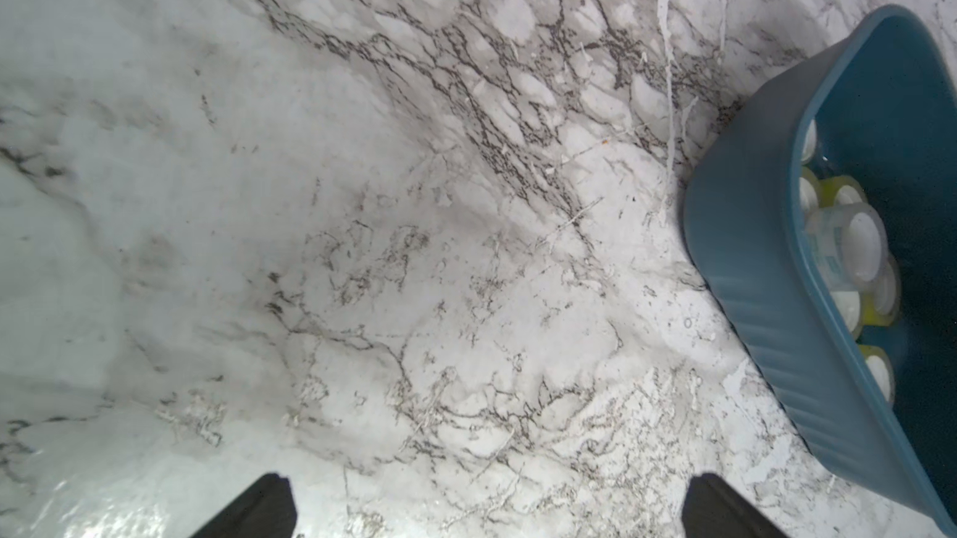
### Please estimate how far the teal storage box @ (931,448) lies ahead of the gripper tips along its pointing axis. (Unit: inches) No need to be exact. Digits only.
4

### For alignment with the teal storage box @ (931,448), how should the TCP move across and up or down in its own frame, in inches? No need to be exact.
11 to the right, then 5 down

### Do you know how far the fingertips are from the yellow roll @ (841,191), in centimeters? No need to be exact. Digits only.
28

